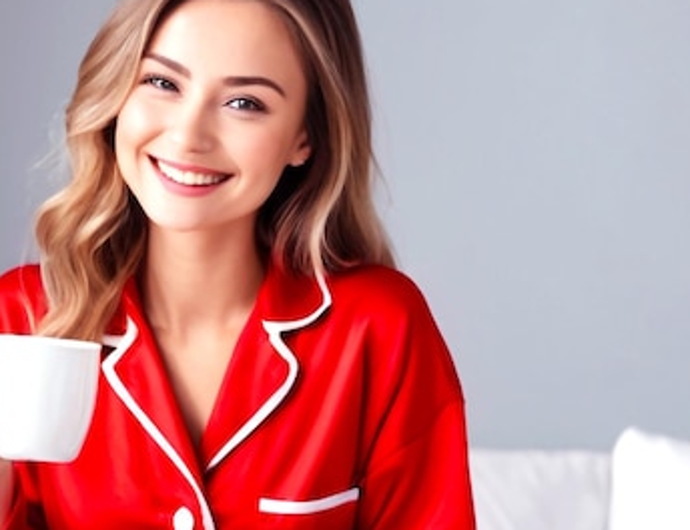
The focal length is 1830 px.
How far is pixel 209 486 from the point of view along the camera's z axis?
1695mm

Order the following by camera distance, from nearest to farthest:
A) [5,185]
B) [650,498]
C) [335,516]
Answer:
[335,516], [650,498], [5,185]

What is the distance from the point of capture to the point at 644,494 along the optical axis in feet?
8.59

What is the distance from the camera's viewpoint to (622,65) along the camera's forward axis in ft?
9.72

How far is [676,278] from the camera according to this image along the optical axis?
116 inches

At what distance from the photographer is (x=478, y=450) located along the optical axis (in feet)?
9.24

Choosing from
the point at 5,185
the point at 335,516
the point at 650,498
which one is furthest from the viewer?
the point at 5,185

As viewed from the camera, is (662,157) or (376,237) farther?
(662,157)

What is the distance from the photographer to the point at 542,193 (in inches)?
117

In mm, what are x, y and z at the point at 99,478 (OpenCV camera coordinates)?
(-231, 201, 1712)

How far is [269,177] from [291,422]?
240mm

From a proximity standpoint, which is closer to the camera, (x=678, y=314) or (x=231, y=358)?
(x=231, y=358)

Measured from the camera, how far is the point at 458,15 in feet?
9.84

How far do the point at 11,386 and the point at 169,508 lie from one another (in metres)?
0.35

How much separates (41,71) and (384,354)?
1516 millimetres

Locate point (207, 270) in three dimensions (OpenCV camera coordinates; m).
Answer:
(-0.14, 0.00, 1.84)

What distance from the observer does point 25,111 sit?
3.11 metres

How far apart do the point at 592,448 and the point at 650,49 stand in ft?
2.12

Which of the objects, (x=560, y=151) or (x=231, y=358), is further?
(x=560, y=151)

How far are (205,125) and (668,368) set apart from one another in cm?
141

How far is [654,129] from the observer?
2954 mm

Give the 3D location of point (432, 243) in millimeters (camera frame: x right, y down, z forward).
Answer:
(142, -34, 3002)

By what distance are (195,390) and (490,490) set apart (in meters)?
1.01
